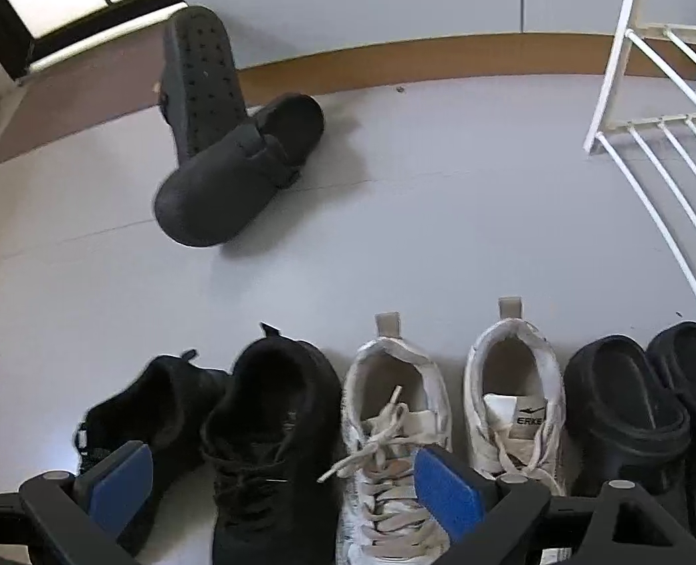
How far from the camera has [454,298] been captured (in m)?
0.570

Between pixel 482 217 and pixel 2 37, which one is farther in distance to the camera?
pixel 2 37

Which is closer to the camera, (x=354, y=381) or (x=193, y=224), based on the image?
(x=354, y=381)

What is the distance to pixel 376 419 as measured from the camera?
41.3cm

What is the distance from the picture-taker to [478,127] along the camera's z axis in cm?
71.8

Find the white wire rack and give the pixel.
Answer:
[694, 147]

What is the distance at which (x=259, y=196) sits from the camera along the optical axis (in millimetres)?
635

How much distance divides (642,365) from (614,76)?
0.376 m

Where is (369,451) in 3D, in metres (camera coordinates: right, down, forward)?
(0.018, 0.128, 0.363)

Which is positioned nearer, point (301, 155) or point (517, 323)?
point (517, 323)

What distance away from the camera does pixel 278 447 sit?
1.336 feet

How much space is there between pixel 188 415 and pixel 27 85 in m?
1.269

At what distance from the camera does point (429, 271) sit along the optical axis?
59.5 centimetres

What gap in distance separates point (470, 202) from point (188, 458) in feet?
1.543

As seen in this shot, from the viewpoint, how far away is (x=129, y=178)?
79.1 cm

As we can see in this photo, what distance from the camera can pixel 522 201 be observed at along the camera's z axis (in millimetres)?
632

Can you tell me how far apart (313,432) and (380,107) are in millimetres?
558

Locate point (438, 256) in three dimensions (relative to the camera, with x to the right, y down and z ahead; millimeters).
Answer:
(112, -34, 605)
